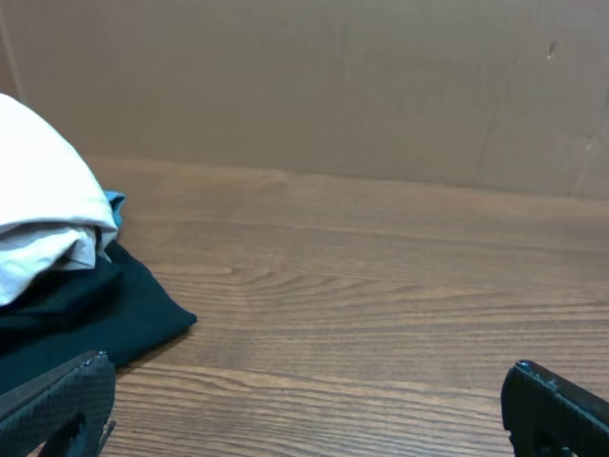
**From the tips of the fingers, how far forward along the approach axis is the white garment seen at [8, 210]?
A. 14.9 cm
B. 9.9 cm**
A

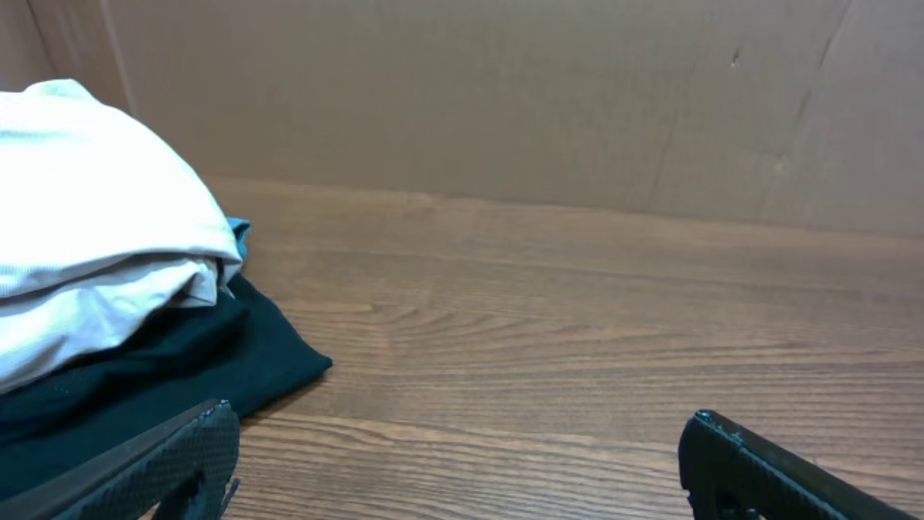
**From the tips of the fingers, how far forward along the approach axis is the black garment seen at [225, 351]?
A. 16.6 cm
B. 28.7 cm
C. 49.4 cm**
A

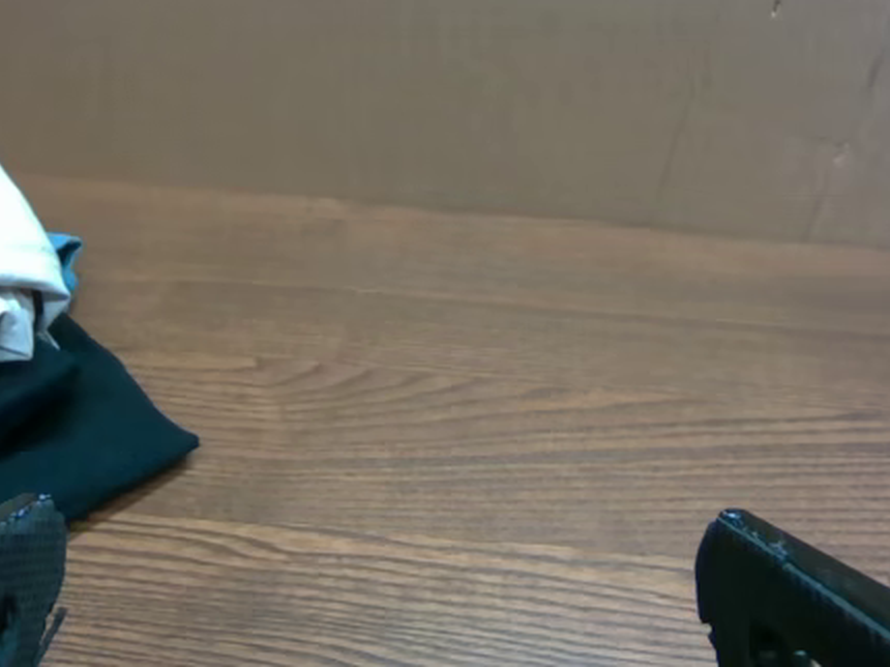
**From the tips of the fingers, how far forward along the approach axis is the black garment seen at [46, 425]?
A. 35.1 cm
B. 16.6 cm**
B

